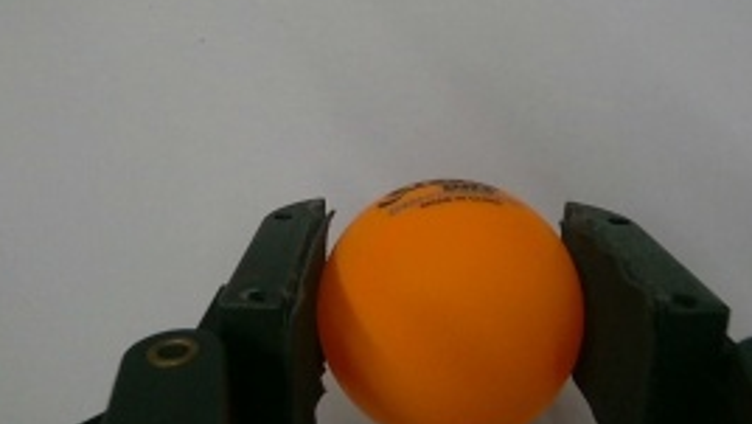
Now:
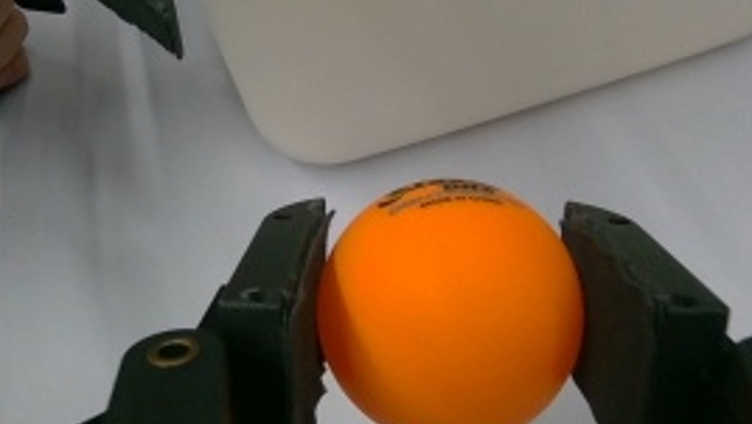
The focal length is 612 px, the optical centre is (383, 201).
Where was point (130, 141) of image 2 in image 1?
out of view
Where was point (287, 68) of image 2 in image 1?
out of view
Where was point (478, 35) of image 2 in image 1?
out of view
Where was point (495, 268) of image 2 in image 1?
moved
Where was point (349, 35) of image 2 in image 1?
out of view
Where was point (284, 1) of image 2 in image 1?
out of view
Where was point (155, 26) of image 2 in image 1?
out of view
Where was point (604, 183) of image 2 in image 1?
out of view
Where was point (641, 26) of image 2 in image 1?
out of view
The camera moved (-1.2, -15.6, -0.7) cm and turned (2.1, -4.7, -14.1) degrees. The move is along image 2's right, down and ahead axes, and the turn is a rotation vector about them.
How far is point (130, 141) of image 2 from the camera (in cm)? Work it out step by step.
In image 1: out of view, so can't triangulate
Depth: about 26.6 cm
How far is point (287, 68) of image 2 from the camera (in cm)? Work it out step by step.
In image 1: out of view, so can't triangulate
Depth: about 19.8 cm
